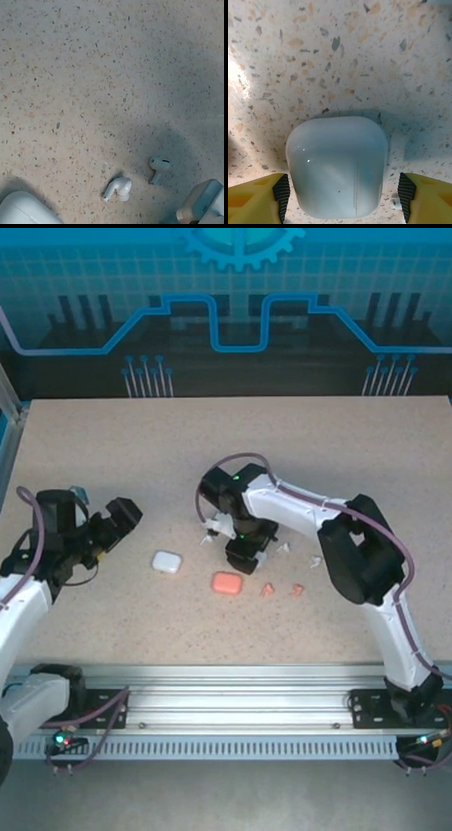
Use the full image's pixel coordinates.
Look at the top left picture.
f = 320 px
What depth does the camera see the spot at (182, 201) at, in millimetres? ~381 mm.
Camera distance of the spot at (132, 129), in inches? ~12.8 in.
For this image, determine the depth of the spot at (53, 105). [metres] ~0.257 m.
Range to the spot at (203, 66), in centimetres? ~43.5 cm.
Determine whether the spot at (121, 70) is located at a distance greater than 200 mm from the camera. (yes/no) Yes.
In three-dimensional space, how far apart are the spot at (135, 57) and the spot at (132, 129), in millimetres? ~75 mm.
